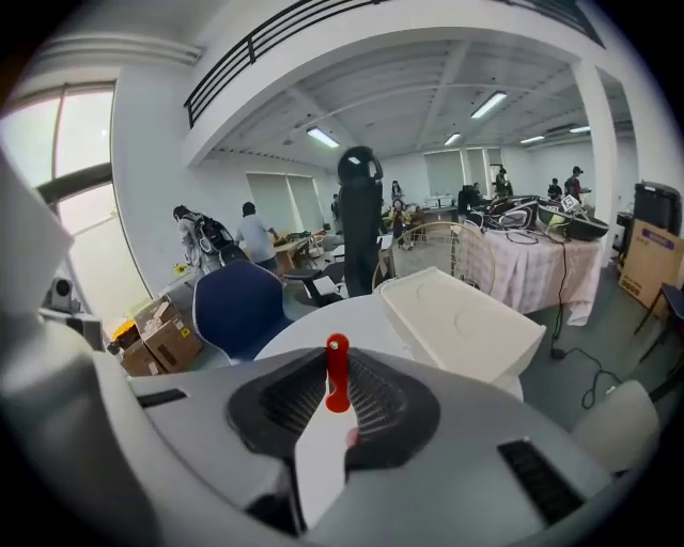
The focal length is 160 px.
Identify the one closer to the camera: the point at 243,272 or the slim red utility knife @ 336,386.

slim red utility knife @ 336,386

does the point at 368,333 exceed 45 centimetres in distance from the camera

no

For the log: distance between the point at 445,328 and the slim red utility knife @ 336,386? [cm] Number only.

17

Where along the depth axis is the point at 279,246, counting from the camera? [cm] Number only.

341

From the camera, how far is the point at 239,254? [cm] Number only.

162

